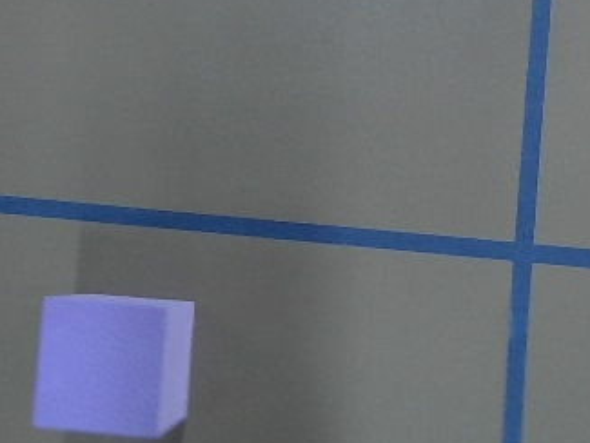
Distance, pixel x=59, y=340 to the purple block seen at x=109, y=367, in m?
around 0.028 m
Distance, pixel x=311, y=231 to pixel x=516, y=95, in m?
around 0.136 m
Distance, pixel x=365, y=216 to pixel x=576, y=300, in m?
around 0.122 m
Distance, pixel x=178, y=95 to pixel x=305, y=356, in m?
around 0.162 m
Along the viewing direction, how far away is the purple block seen at x=109, y=367, in m?
around 0.408 m
